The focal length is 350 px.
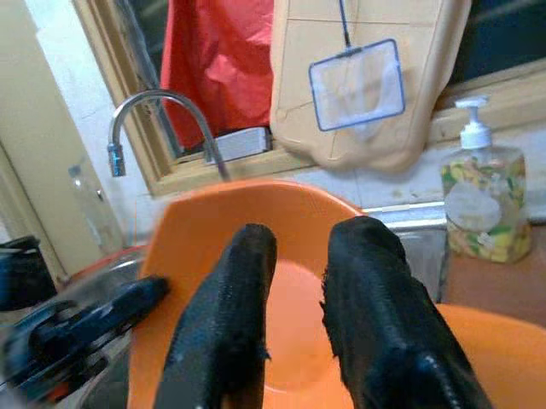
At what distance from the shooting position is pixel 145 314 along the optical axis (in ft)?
0.837

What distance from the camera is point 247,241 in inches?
3.34

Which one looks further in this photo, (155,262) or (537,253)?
(537,253)

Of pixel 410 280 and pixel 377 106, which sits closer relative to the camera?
pixel 410 280

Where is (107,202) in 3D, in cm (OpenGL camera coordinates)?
(-47.6, -0.3, -98.2)

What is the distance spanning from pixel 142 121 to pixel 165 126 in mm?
55

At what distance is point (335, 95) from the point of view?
501 millimetres

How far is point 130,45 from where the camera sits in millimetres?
810

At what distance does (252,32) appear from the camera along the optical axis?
629mm

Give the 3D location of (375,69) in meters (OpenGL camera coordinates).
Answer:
(0.141, 0.182, -0.469)

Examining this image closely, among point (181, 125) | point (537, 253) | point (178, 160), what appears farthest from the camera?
point (178, 160)

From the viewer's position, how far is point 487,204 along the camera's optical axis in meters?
0.368

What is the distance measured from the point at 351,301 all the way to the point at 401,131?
0.479 metres

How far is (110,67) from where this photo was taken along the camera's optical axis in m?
0.799

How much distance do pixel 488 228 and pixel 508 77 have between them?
0.783 feet

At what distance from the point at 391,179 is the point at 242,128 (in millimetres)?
323

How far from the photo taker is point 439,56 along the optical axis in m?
0.464

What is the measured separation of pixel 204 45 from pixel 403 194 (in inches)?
19.21

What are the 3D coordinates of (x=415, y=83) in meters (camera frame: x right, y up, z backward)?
(0.200, 0.165, -0.478)

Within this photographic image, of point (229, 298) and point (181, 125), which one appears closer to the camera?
point (229, 298)

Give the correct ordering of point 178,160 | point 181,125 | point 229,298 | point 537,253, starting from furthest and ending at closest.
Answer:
point 178,160
point 181,125
point 537,253
point 229,298

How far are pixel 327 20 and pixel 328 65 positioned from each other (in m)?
0.083

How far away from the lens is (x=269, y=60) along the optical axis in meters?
0.629
